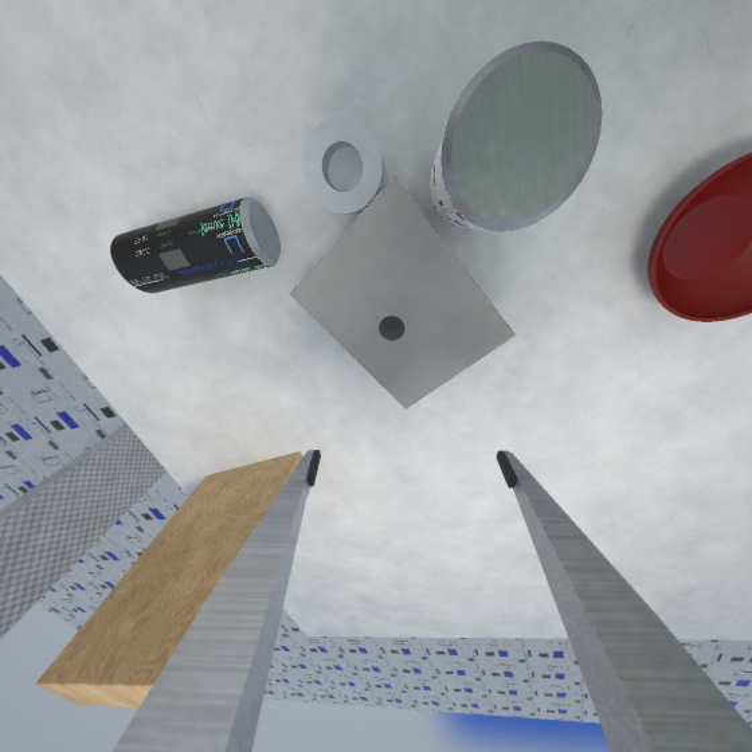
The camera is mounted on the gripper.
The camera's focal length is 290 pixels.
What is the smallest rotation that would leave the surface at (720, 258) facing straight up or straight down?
around 0°
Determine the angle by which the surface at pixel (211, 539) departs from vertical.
around 0°
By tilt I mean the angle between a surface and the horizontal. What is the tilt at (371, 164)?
around 0°
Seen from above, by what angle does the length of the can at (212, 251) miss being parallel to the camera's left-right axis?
around 12°
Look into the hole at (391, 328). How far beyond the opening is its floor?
around 2.8 cm
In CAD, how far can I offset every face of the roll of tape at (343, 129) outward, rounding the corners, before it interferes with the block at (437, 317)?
around 0.7 cm
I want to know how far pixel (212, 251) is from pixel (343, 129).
around 13.5 cm
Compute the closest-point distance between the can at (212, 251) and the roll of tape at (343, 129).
around 4.4 cm
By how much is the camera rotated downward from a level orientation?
around 61°
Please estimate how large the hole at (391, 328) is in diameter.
around 2.1 cm
